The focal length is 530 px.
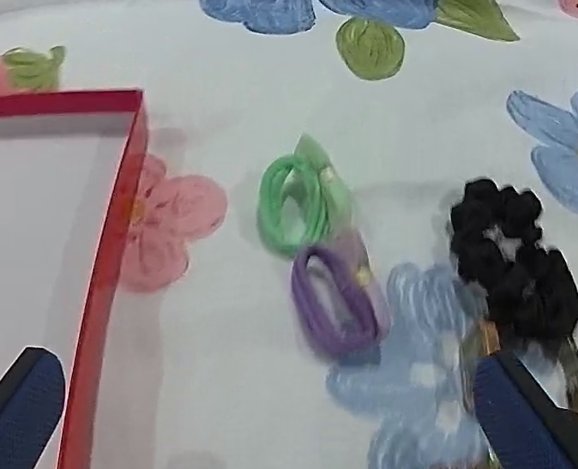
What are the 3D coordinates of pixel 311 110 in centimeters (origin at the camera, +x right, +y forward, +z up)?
(1.3, 28.9, 6.9)

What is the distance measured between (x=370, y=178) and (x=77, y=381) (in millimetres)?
170

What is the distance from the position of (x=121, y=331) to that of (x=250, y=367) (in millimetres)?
54

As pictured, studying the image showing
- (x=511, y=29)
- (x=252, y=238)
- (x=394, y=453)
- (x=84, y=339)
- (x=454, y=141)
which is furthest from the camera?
(x=511, y=29)

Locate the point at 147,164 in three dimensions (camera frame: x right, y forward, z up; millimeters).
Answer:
(-71, 258, 35)

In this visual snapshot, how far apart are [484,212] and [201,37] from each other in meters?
0.203

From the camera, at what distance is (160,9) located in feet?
1.077

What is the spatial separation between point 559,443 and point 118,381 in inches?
6.25

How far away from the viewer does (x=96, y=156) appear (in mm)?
258

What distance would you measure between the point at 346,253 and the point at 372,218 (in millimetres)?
42

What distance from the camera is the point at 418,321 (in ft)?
0.724

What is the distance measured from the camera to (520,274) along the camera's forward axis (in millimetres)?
210

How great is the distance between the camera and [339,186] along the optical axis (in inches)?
9.58

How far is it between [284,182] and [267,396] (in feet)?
0.314

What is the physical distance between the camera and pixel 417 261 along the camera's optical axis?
0.780 ft

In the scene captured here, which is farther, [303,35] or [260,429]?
[303,35]

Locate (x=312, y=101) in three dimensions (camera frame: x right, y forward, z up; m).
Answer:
(0.014, 0.293, 0.075)

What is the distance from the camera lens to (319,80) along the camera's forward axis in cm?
30.5

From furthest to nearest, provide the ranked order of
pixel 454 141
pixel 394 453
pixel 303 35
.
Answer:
1. pixel 303 35
2. pixel 454 141
3. pixel 394 453

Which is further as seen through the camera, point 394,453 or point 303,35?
point 303,35

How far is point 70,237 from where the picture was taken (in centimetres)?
22.7

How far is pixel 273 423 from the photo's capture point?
0.188 meters

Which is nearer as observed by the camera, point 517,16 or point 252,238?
point 252,238
